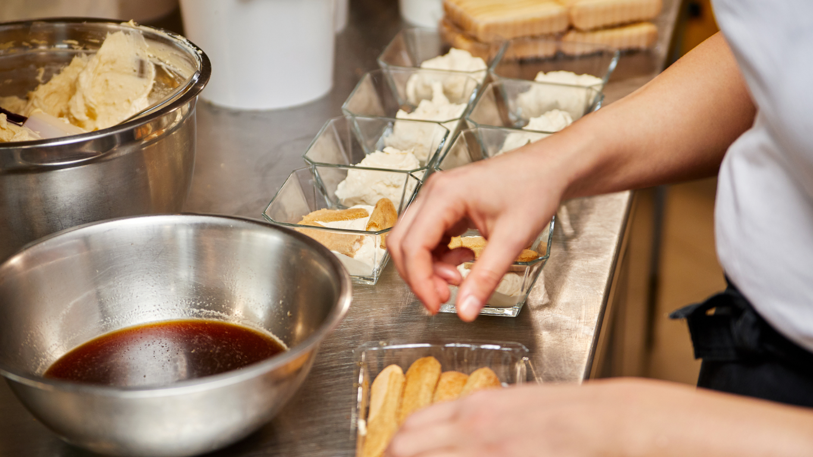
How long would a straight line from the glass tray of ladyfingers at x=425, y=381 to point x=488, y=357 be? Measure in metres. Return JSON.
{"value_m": 0.047}
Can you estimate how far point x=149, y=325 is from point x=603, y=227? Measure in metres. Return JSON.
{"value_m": 0.402}
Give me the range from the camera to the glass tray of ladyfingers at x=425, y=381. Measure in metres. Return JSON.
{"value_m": 0.677}
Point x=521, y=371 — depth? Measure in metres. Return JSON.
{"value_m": 0.690}
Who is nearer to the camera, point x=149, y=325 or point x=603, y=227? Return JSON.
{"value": "point x=149, y=325"}
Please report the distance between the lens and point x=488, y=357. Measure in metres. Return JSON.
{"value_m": 0.697}
